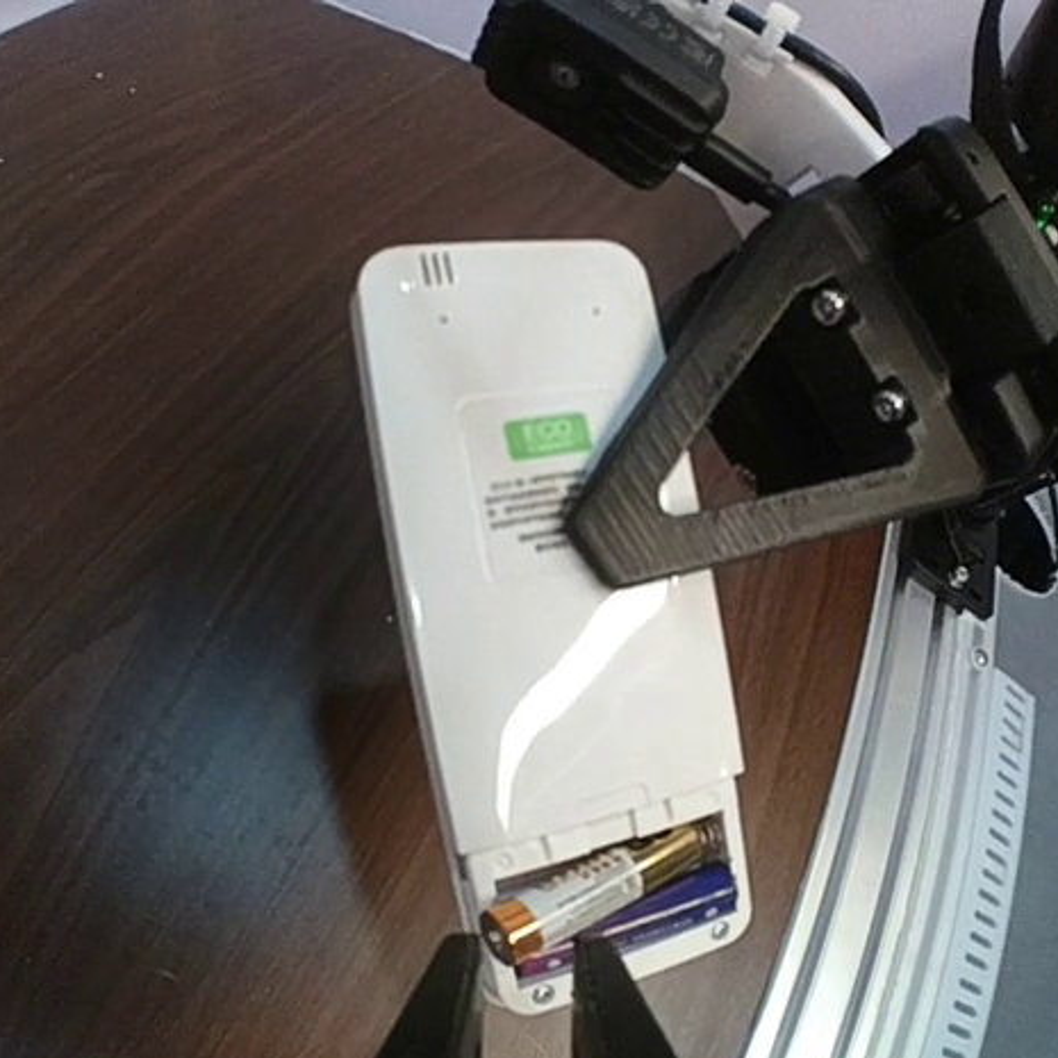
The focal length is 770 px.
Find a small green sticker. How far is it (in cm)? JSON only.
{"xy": [538, 437], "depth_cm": 12.2}
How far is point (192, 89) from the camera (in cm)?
39.8
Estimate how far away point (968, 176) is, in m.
0.110
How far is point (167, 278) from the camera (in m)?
0.320
